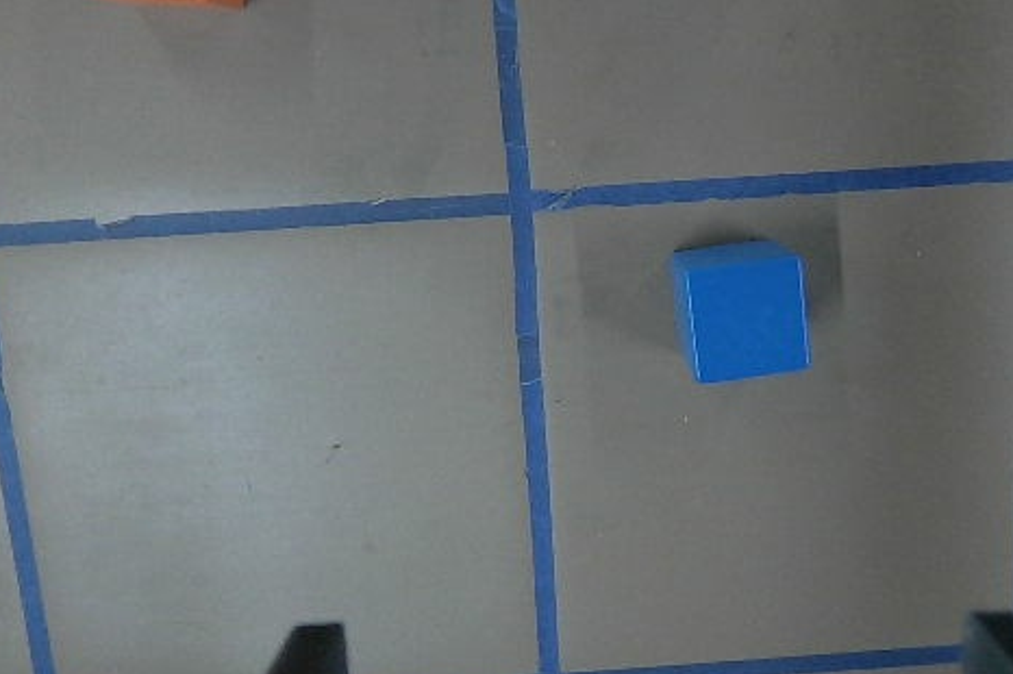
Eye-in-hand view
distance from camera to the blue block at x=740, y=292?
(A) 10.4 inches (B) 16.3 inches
B

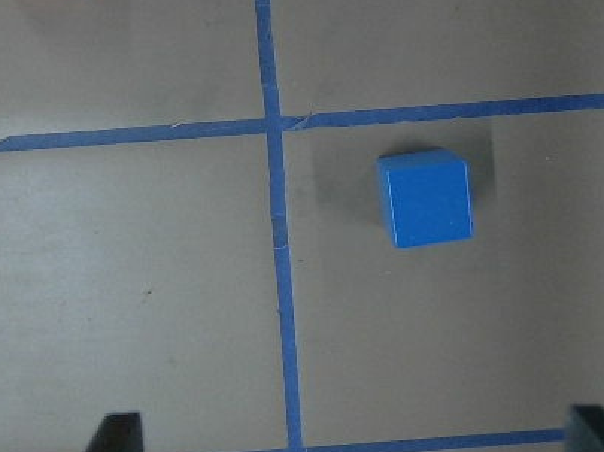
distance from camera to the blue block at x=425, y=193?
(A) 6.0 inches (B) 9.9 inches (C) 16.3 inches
C

